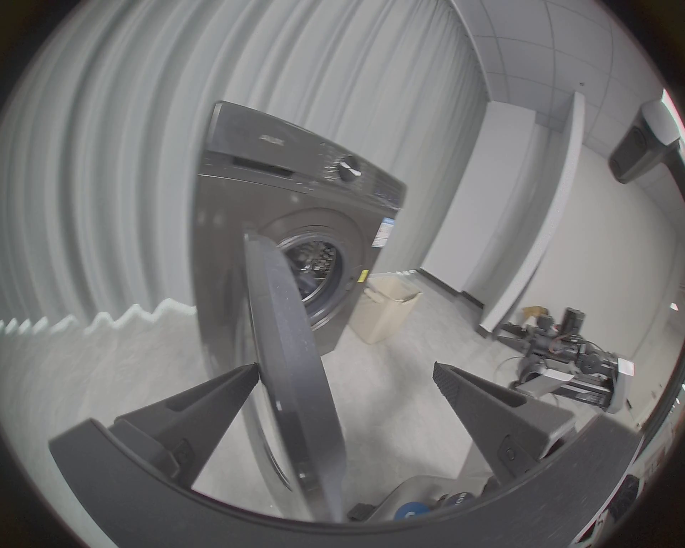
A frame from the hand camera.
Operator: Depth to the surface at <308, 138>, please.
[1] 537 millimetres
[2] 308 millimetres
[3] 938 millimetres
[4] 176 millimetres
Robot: 2
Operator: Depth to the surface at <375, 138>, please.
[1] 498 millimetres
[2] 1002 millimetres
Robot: 2
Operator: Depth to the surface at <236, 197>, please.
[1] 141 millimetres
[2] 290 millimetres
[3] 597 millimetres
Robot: 2
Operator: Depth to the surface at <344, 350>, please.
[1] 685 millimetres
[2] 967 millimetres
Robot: 2
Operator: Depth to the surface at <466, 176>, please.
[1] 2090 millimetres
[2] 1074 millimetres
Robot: 1
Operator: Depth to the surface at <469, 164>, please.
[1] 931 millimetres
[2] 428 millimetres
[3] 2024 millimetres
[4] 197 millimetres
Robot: 3
